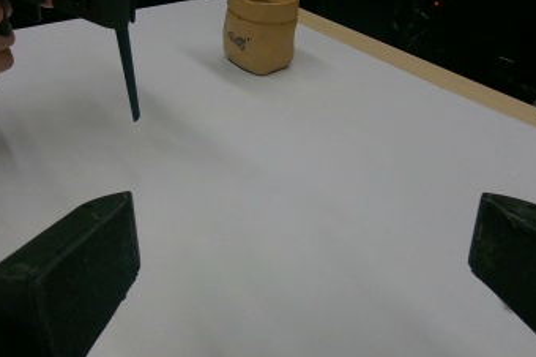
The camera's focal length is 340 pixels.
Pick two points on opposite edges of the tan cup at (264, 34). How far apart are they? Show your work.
Actual size ≈ 7.7 cm
Opposite edges: (224, 34), (294, 34)
Size in the image = 294 − 224 = 70 px
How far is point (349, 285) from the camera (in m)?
0.201
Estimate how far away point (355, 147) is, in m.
0.299
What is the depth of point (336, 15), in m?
1.644
